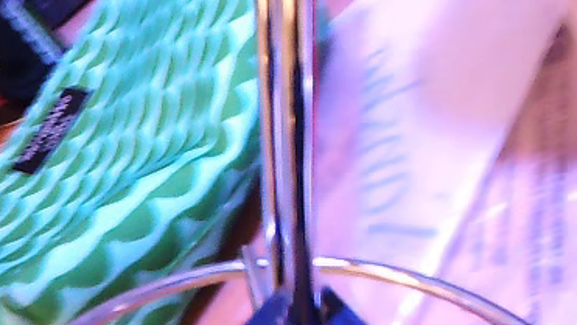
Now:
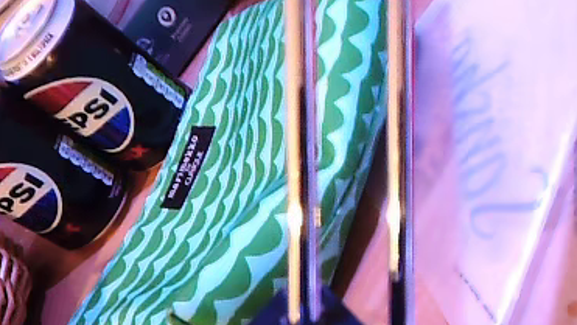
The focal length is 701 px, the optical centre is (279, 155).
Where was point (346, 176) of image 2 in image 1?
[240, 168]
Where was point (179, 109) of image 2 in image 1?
[48, 65]
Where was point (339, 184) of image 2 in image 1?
[231, 175]
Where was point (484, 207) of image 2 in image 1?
[382, 226]
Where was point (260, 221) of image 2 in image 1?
[132, 204]
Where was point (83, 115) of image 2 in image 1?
out of view
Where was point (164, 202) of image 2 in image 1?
[15, 166]
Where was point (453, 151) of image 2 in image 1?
[355, 162]
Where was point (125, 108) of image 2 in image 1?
out of view
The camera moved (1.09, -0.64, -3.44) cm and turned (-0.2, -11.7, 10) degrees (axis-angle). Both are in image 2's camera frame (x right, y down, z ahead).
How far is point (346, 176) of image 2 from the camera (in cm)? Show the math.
Match in image 1: (240, 168)
Lens distortion: small
With the camera's turn undone = (240, 168) rotated by (0.2, 11.7, -10) degrees = (386, 160)
Disparity in x = 386 - 346 = 40 px
Pixels from centre = 386 - 279 = 107 px
Depth = (focal length · move right - pixels from centre · move ahead) / disparity = (701 · 1.09 - 107 · (-3.44)) / 40 = (764.09 - (-368.08)) / 40 = 1132.17 / 40 = 28.3 cm
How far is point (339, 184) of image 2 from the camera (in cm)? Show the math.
Match in image 1: (231, 175)
Lens distortion: small
With the camera's turn undone = (231, 175) rotated by (0.2, 11.7, -10) degrees = (378, 168)
Disparity in x = 378 - 339 = 39 px
Pixels from centre = 378 - 279 = 99 px
Depth = (focal length · move right - pixels from centre · move ahead) / disparity = (701 · 1.09 - 99 · (-3.44)) / 39 = (764.09 - (-340.56)) / 39 = 1104.65 / 39 = 28.3 cm
